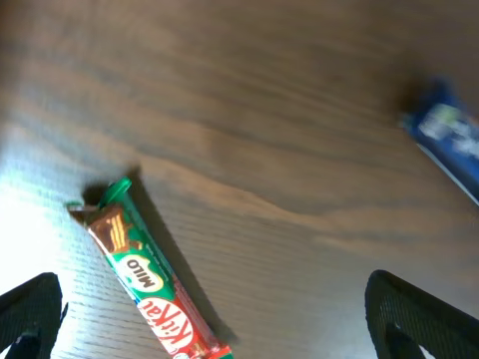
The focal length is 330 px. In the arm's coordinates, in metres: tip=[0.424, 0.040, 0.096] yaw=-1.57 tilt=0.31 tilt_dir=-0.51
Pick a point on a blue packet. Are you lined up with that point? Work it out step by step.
Blue packet: pixel (449, 136)
Spot straight below the gripper: (182, 207)
Gap right in the picture: about 0.157 m
Gap up in the picture: about 0.044 m
Picture right, in the arm's axes = (cos(yaw), sin(yaw)) = (cos(-1.57), sin(-1.57)) = (0.001, -1.000)
Picture up, in the arm's axes = (-sin(yaw), cos(yaw)) = (1.000, 0.001)
Move = gap right * picture right + gap up * picture up = 0.157 * (0.001, -1.000) + 0.044 * (1.000, 0.001) = (0.044, -0.157) m
Goal = tip + move = (0.424, 0.040) + (0.044, -0.157) = (0.468, -0.117) m
Distance to move = sqrt(0.044^2 + (-0.157)^2) = 0.163 m
Lined up (within 0.02 m)? 0.163 >= 0.02, so no
